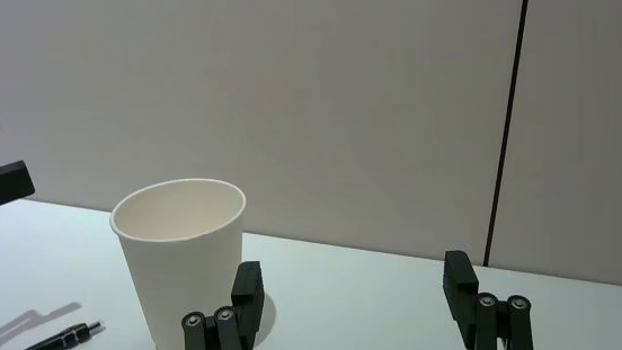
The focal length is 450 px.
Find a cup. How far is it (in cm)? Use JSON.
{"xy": [185, 270], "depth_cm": 28.6}
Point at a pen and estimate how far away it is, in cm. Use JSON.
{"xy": [78, 334], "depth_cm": 33.7}
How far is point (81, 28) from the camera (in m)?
0.446
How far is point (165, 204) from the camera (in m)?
0.340
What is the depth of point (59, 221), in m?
0.496
